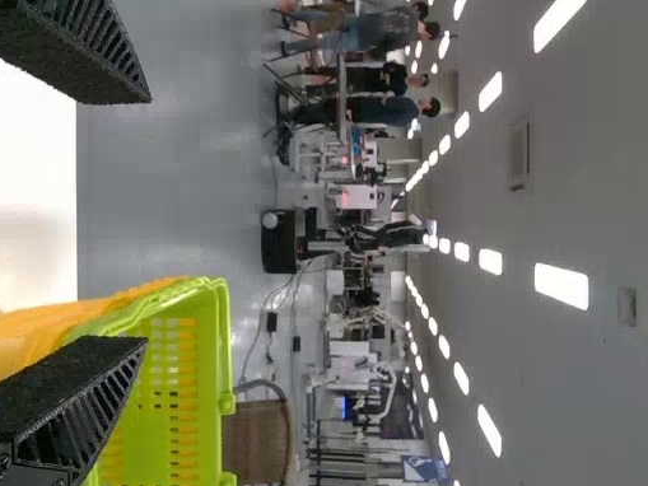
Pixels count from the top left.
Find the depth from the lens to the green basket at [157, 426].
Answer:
51 centimeters.
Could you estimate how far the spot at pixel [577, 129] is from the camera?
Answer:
407 centimeters.
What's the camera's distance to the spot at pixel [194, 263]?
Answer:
295 centimeters.
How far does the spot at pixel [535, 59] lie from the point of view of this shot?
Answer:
497 centimeters.
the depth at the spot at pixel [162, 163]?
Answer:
252 centimeters.
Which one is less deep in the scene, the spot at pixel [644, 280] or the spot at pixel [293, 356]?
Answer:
The spot at pixel [644, 280].
